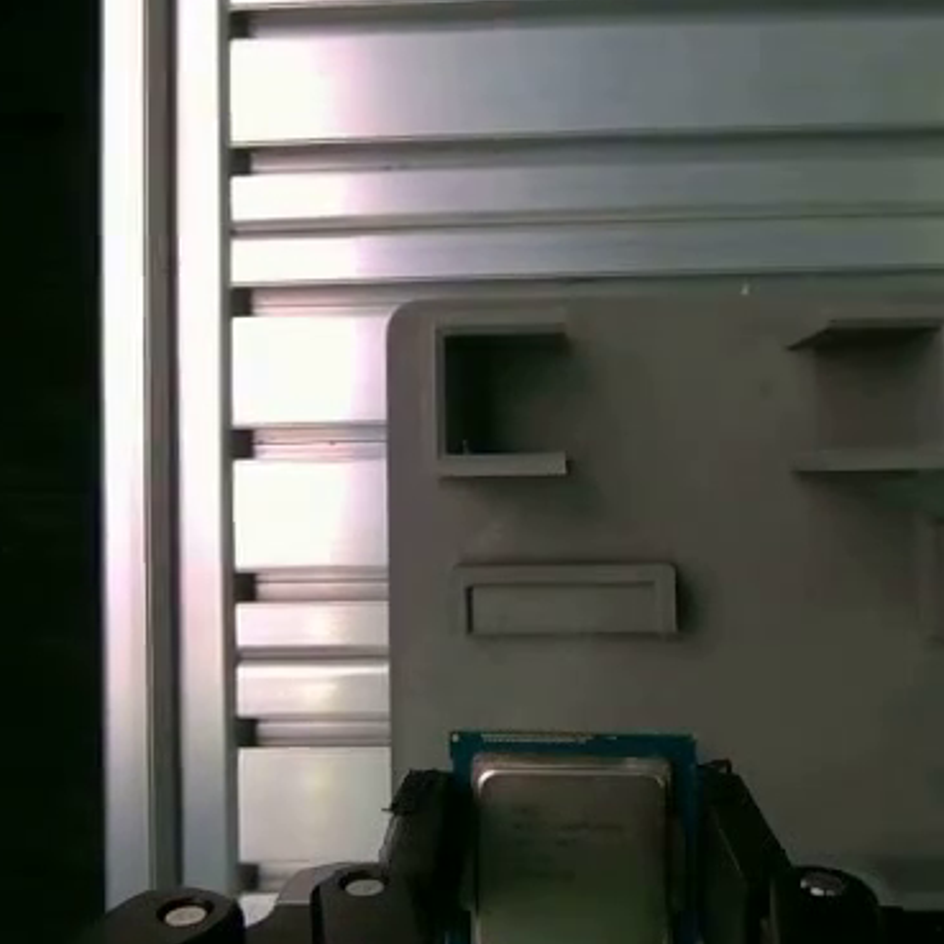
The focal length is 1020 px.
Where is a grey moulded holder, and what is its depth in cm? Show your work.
Pixel: (886, 367)
Endpoints: (879, 308), (884, 469)
Size in pixels = sqrt((884 - 879)^2 + (469 - 308)^2) = 161 px
Physical size: about 3.8 cm
Distance = focal length * physical size / size in pixels = 1020 * 3.8 / 161 = 24.1 cm
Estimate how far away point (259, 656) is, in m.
0.282
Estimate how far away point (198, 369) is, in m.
0.284
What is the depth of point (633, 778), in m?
0.144
